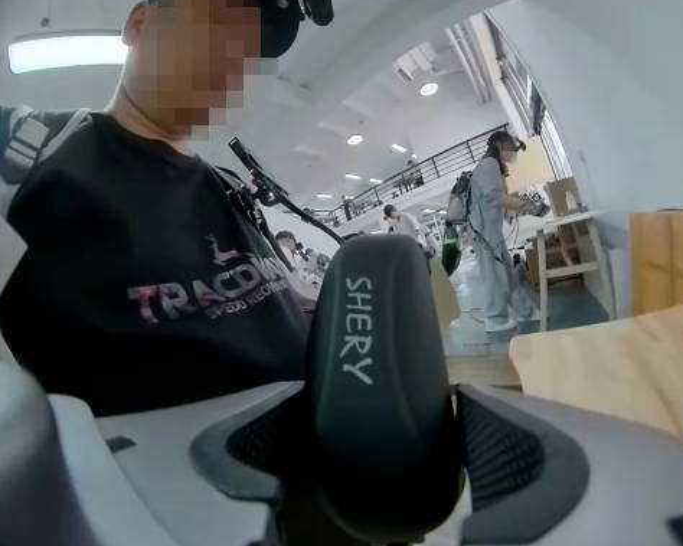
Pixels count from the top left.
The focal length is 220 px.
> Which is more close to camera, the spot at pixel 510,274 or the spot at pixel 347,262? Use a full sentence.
Comparing how far the spot at pixel 510,274 and the spot at pixel 347,262 are from the camera, the nearer is the spot at pixel 347,262.
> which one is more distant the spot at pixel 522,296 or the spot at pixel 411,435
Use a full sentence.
Comparing how far the spot at pixel 522,296 and the spot at pixel 411,435 are from the camera, the farther is the spot at pixel 522,296.
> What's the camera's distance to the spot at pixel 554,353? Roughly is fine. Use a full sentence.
The camera sees the spot at pixel 554,353 at a depth of 16 in.
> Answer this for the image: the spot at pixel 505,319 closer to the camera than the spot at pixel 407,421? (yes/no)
No.
